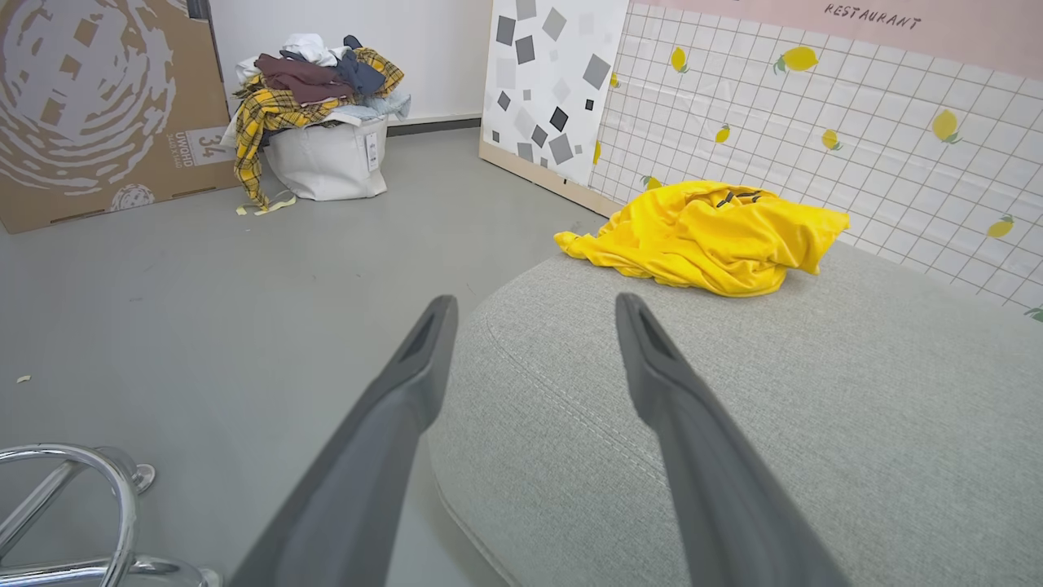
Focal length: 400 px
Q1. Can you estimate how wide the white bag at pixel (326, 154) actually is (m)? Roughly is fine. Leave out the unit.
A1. 0.21

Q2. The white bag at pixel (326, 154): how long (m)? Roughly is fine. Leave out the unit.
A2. 0.33

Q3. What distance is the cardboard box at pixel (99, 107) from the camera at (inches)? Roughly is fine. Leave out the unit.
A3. 34

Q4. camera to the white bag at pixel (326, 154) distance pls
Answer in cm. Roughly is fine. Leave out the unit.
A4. 108

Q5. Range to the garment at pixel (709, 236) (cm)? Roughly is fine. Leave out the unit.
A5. 36

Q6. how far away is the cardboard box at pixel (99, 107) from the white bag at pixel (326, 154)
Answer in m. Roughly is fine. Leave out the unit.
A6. 0.51

